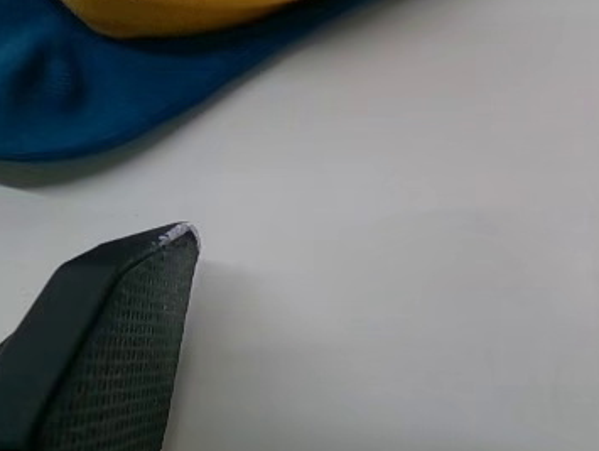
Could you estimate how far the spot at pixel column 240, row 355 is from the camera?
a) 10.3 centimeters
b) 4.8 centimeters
a
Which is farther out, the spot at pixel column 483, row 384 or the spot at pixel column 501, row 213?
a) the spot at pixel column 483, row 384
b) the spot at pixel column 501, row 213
b
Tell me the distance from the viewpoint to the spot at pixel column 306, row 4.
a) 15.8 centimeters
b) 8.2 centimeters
a
